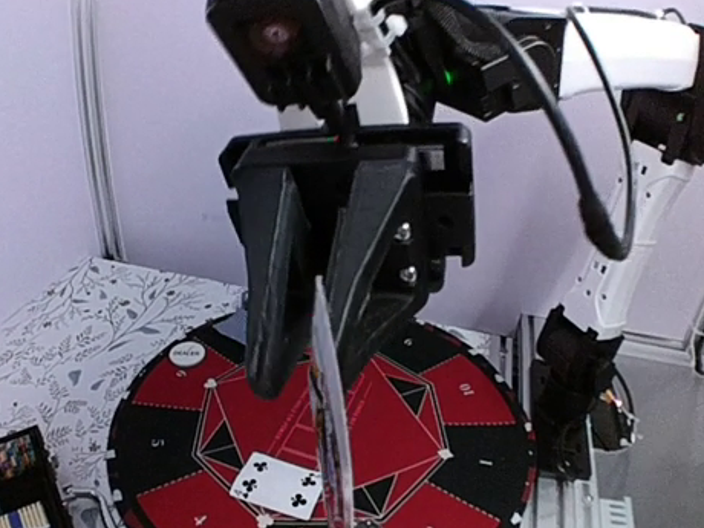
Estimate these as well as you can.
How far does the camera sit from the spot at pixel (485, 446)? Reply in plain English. 0.539 meters from the camera.
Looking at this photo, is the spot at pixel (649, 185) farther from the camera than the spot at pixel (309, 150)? Yes
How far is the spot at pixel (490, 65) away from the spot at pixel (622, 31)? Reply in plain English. Roughly 0.148 meters.
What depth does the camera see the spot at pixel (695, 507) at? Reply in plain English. The spot at pixel (695, 507) sits about 0.451 meters away.
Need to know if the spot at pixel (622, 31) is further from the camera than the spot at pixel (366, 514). No
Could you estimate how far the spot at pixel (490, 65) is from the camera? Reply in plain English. Somewhere near 0.242 meters.
